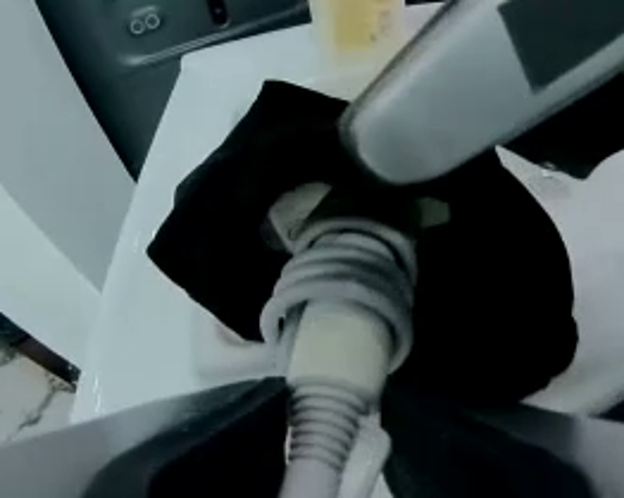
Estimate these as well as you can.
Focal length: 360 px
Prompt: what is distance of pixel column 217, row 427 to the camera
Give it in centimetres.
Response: around 7 cm

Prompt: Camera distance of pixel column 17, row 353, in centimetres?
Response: around 59 cm

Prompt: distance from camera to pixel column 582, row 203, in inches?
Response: around 9 in

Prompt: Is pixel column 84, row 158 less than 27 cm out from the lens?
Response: nope

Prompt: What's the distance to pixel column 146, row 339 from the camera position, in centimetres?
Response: around 19 cm

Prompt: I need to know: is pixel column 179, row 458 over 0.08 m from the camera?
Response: nope

